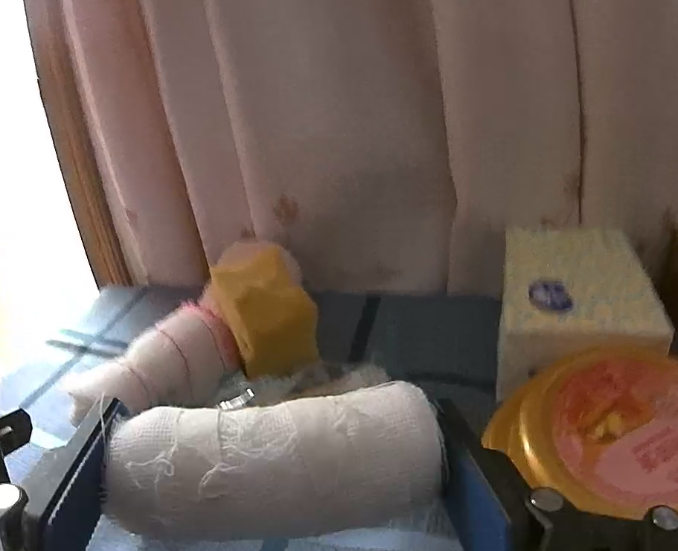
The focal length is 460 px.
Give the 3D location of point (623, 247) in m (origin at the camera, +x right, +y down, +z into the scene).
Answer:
(0.184, -0.018, 0.253)

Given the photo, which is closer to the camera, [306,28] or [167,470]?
[167,470]

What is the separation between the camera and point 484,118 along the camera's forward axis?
10.47 inches

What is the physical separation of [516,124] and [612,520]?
0.249 meters

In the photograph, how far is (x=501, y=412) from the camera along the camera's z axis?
169mm

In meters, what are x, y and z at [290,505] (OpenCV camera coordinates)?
(-0.009, 0.048, 0.086)

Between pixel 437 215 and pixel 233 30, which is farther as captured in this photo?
pixel 437 215

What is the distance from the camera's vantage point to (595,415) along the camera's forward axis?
14.3 centimetres

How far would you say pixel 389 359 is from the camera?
0.891 feet

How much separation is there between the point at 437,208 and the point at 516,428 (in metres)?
0.192

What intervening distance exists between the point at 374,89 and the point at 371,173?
2.26 inches

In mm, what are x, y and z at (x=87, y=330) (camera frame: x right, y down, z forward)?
(-209, 47, 339)

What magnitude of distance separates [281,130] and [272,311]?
0.131m

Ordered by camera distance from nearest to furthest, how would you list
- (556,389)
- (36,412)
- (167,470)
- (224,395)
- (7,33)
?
(167,470) < (556,389) < (224,395) < (36,412) < (7,33)

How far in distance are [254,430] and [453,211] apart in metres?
0.251

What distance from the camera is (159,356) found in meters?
0.222

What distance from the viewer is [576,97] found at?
24.8 cm

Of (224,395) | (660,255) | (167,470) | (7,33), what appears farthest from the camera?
(7,33)

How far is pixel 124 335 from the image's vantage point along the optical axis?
1.073 feet

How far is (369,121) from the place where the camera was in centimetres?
28.5

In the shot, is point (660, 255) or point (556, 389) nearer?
point (556, 389)

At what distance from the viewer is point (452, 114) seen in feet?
0.881

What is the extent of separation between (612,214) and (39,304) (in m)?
1.157
